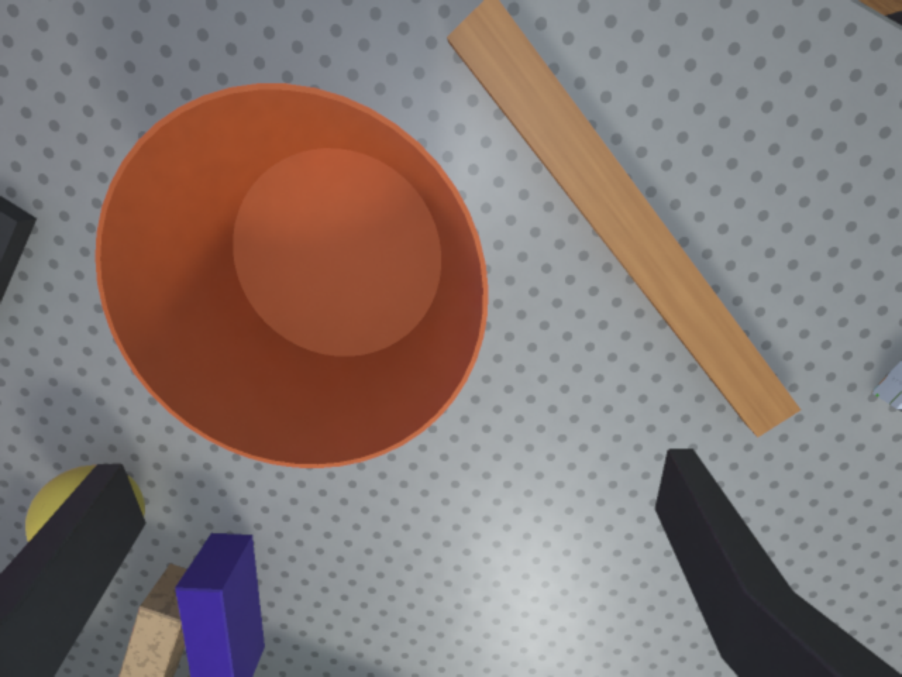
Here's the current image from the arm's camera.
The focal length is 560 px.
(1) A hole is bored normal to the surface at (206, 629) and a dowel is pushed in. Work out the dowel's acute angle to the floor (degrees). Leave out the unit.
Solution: 90
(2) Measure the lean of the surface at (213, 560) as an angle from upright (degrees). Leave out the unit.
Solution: 0
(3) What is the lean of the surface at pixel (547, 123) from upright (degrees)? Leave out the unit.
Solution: 90
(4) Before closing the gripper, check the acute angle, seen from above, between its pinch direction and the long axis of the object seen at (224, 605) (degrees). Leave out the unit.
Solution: 87
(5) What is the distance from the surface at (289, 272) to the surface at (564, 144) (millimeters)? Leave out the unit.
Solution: 113
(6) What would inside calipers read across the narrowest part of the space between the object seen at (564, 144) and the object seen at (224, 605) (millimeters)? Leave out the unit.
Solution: 206
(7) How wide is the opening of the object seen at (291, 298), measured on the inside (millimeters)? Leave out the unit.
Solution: 111
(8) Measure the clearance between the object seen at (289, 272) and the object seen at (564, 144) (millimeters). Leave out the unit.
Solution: 36
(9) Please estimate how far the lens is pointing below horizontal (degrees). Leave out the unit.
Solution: 70
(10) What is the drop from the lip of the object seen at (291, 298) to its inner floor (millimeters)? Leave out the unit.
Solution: 57
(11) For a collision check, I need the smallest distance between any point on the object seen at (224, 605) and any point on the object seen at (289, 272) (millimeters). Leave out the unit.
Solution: 88
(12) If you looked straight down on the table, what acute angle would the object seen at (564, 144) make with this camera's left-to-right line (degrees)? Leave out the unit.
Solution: 49
